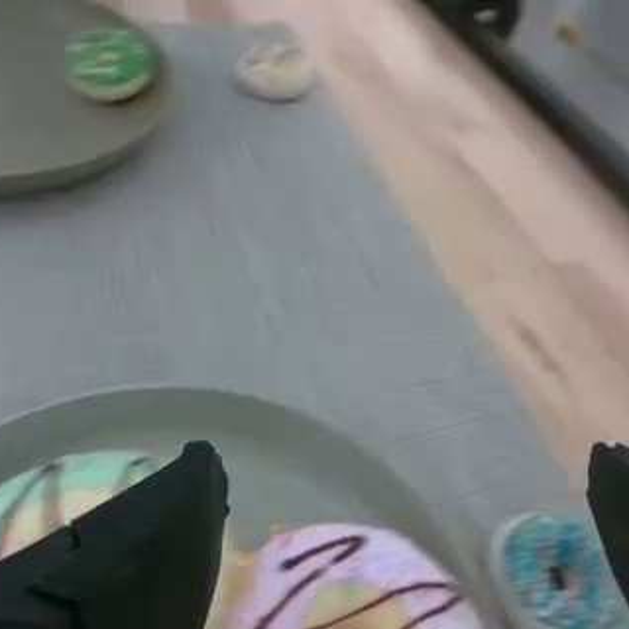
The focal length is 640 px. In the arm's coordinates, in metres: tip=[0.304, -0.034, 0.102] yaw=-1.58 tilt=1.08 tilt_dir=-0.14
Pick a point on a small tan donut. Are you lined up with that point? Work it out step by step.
Small tan donut: at (274, 71)
Spot straight below the gripper: (314, 623)
Error right in the image ~ -0.037 m
Error up in the image ~ 0.340 m
Image right, in the arm's axes = (cos(yaw), sin(yaw)) = (cos(-1.58), sin(-1.58)) = (-0.009, -1.000)
Image up, in the arm's axes = (-sin(yaw), cos(yaw)) = (1.000, -0.009)
Move = error right * image right + error up * image up = -0.037 * (-0.009, -1.000) + 0.340 * (1.000, -0.009) = (0.340, 0.034) m
Goal = tip + move = (0.304, -0.034) + (0.340, 0.034) = (0.644, 0.000) m
Distance to move = sqrt(0.340**2 + 0.034**2) = 0.342 m
Lined up (within 0.02 m)? 0.342 >= 0.02, so no
